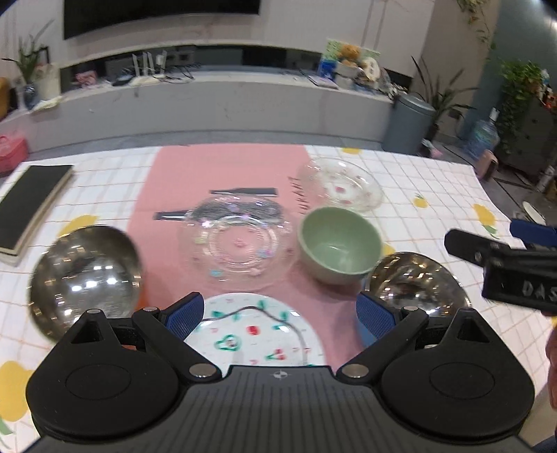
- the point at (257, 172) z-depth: 437 millimetres
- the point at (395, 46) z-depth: 1333 millimetres
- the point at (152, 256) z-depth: 288 millimetres
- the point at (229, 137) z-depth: 1373 millimetres
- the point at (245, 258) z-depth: 306 millimetres
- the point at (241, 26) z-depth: 1167 millimetres
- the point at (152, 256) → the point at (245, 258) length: 116 millimetres
